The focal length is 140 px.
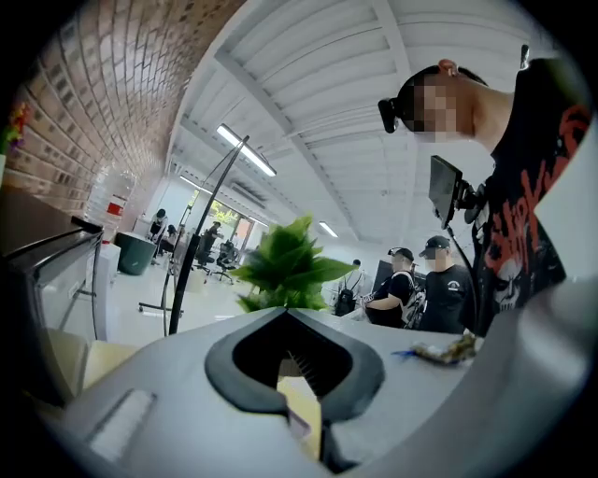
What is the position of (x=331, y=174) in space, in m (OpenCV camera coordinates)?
(0.576, -1.215, 2.509)

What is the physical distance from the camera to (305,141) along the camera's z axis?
1.94 metres

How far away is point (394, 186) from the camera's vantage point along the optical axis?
213.0 centimetres

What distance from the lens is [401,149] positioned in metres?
1.45

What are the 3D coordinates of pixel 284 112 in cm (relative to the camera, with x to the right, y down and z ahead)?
(-22.0, -170.3, 153.0)

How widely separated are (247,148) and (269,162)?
0.95 m

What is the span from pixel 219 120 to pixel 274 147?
3.703ft

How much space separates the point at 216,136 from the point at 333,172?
248.4cm

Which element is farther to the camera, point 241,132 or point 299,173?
point 299,173

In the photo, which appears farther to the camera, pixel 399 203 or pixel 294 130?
pixel 399 203

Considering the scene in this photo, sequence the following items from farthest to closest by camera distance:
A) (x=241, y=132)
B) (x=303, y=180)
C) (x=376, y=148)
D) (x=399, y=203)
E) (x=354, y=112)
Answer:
(x=303, y=180) > (x=399, y=203) > (x=241, y=132) > (x=376, y=148) > (x=354, y=112)

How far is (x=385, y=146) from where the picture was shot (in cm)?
151.6

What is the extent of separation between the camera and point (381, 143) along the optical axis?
1.50m

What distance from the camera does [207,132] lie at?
214.7 centimetres

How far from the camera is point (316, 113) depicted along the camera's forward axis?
1438mm

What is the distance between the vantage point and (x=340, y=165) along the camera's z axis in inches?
87.07

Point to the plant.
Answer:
(285, 266)

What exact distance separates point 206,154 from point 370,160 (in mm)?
3760
